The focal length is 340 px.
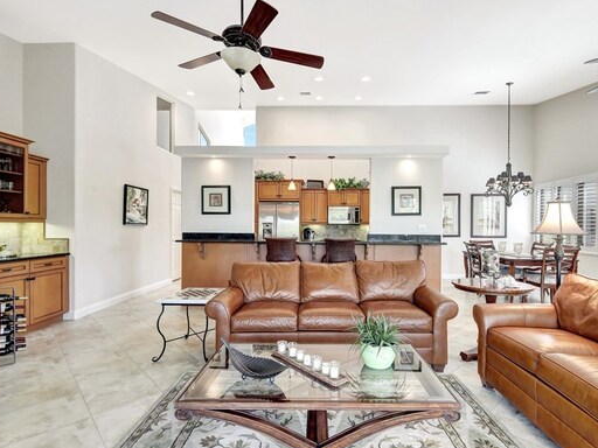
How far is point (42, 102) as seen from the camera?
501cm

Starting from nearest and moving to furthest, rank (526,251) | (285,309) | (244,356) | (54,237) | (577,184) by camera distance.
(244,356) < (285,309) < (54,237) < (577,184) < (526,251)

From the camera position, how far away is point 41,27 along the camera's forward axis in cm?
461

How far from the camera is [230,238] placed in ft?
20.2

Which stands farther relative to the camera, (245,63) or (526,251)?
(526,251)

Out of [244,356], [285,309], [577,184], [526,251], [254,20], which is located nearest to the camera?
[244,356]

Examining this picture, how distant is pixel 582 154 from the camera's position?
615cm

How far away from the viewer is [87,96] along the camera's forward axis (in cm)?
520

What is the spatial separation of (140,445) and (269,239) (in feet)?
11.1

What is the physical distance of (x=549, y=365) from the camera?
191cm

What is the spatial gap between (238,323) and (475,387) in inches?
81.1

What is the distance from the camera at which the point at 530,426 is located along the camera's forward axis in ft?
7.07

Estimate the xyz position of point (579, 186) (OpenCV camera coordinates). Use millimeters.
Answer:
(5322, -716, 6169)

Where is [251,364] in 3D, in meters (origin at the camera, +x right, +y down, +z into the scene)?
(-0.26, 0.79, 1.92)

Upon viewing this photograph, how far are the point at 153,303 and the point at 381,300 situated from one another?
13.0ft

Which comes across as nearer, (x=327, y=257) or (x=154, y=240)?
(x=327, y=257)

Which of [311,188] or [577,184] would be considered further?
[311,188]

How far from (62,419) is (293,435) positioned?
70.3 inches

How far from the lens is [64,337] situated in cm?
417

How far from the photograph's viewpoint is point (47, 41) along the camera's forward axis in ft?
16.3

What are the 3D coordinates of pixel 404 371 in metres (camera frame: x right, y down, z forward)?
(0.62, 0.86, 1.94)

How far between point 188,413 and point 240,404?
0.80 ft

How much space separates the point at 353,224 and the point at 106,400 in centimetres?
671
